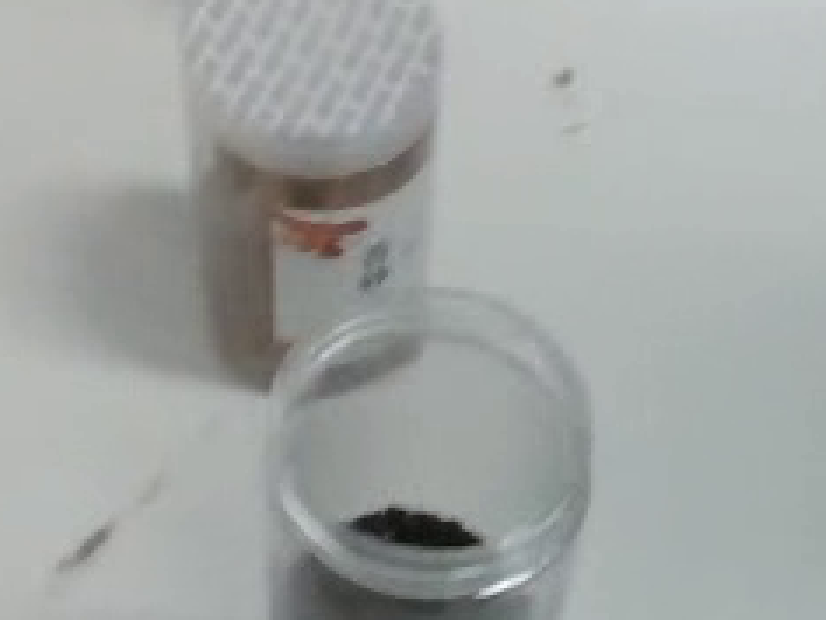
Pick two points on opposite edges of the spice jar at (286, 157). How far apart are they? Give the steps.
Real size: about 6.1 cm
Opposite edges: (195, 164), (432, 146)
Size in pixels = sqrt((432 - 195)^2 + (164 - 146)^2) = 238 px
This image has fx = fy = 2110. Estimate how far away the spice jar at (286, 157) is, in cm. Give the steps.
Distance = focal length * real size / size in pixels = 2110 * 6.1 / 238 = 54.1 cm
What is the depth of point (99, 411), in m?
0.601
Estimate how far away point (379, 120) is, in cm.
51.2
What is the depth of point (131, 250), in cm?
62.8
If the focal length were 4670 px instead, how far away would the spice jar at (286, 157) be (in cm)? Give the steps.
Distance = focal length * real size / size in pixels = 4670 * 6.1 / 238 = 119.7 cm
